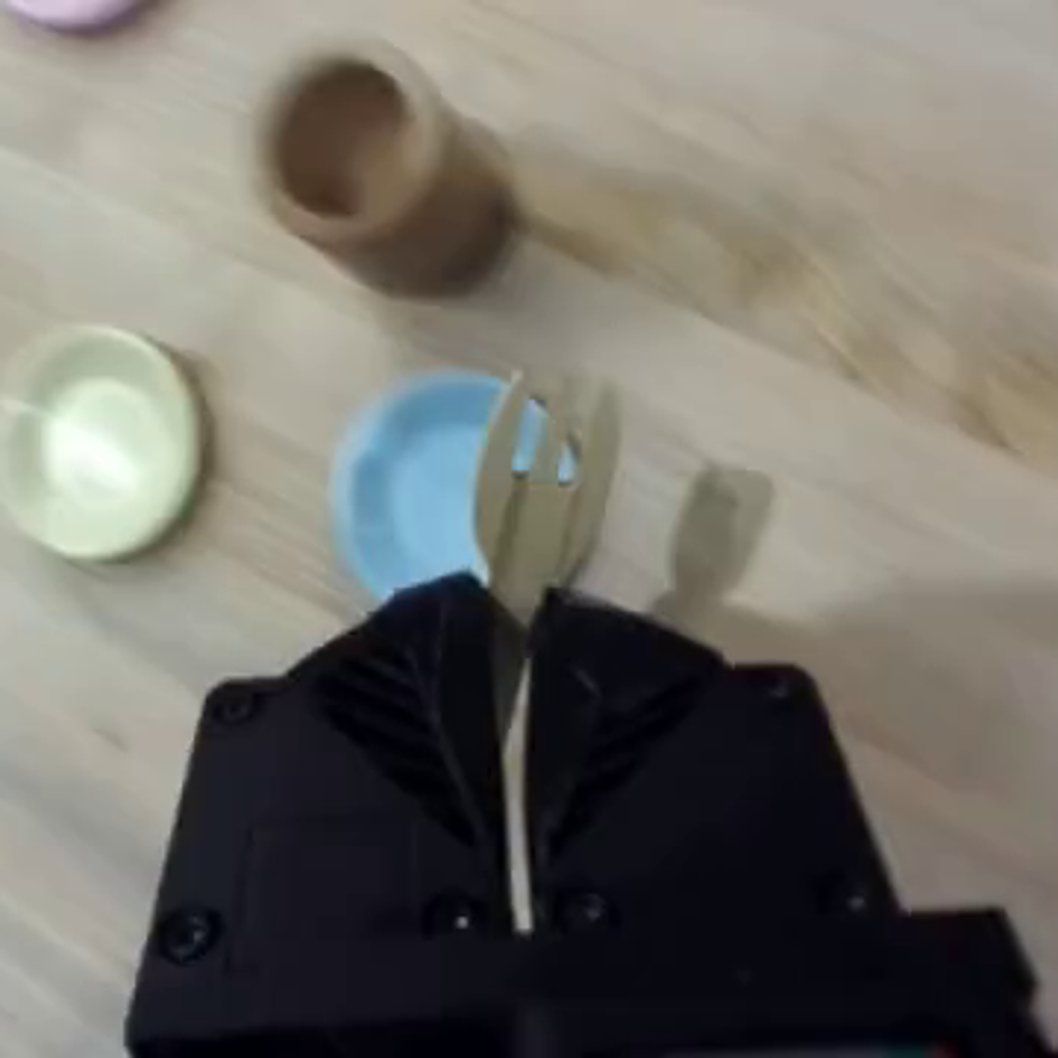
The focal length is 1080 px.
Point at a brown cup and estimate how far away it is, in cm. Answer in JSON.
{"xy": [386, 186], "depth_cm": 32.1}
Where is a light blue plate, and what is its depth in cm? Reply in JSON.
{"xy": [412, 439], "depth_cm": 33.9}
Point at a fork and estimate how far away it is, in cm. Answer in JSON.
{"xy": [542, 501], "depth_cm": 19.7}
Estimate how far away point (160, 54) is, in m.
0.377
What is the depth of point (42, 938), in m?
0.367
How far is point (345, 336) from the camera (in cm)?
35.3
